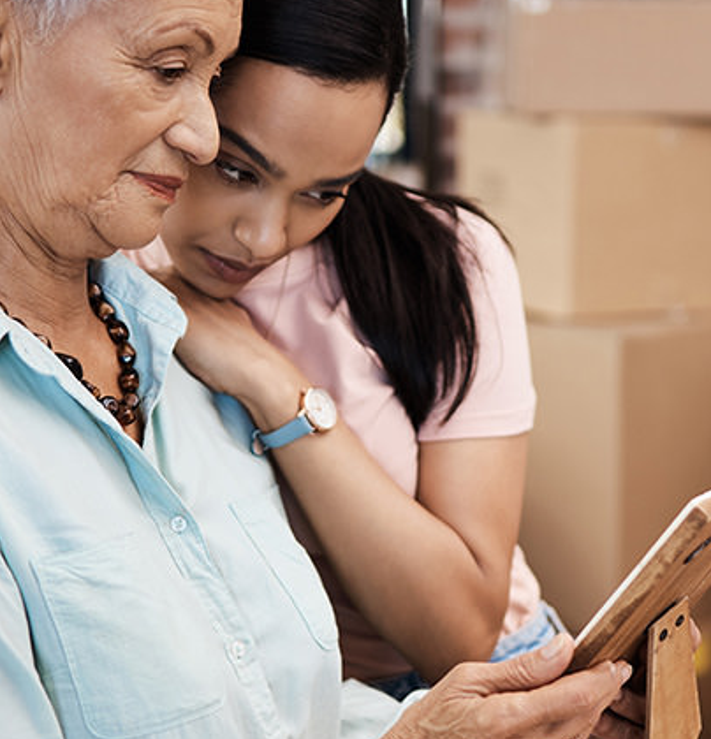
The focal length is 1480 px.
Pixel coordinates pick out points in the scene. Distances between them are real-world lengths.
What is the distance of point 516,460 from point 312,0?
0.47 m

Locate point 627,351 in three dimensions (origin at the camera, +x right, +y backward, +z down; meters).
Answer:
(0.44, -2.41, -0.03)

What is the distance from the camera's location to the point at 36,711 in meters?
0.87

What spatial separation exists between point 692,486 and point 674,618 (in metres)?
1.51

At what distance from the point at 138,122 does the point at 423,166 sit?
2129 mm

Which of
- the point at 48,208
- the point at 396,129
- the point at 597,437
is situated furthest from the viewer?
the point at 396,129

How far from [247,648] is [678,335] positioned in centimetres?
160

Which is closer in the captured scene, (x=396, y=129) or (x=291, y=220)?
(x=291, y=220)

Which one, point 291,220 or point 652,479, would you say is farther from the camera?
point 652,479

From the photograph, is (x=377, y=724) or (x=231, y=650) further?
(x=377, y=724)

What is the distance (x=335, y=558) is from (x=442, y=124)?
192cm

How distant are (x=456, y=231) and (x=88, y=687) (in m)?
0.69

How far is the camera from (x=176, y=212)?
4.16 ft

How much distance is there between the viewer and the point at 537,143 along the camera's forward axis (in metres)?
2.59

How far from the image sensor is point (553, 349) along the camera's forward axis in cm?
253

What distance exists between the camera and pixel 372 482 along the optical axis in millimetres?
1273

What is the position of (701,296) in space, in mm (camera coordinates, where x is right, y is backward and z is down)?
(611, -2655, -128)

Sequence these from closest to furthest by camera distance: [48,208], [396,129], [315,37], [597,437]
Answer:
[48,208], [315,37], [597,437], [396,129]

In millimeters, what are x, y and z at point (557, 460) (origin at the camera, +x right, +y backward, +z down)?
(340, -2514, 153)

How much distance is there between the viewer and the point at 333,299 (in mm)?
1415

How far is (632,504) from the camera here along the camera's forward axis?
2.42 meters

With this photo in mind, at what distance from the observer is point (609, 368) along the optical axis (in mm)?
2414

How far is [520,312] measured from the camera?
1.45 metres
